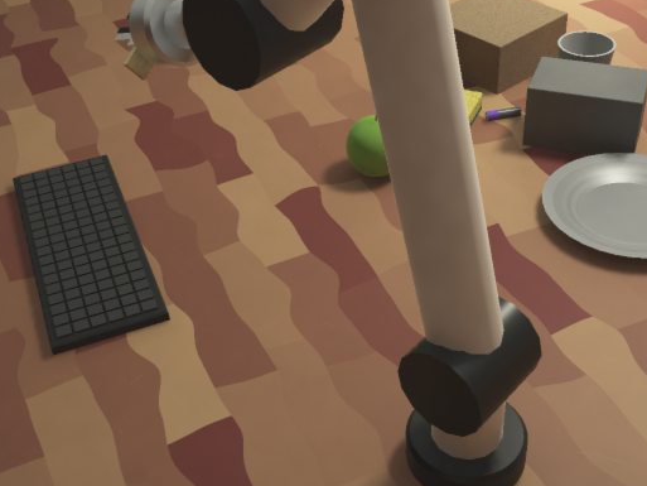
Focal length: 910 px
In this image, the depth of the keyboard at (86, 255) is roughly 1.097 metres.
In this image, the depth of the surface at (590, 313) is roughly 0.988 metres.
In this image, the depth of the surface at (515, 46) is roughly 1.339 metres.
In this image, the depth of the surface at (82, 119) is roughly 1.387 metres.
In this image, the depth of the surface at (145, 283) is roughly 1.050 metres.
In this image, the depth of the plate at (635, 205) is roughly 1.127 metres.
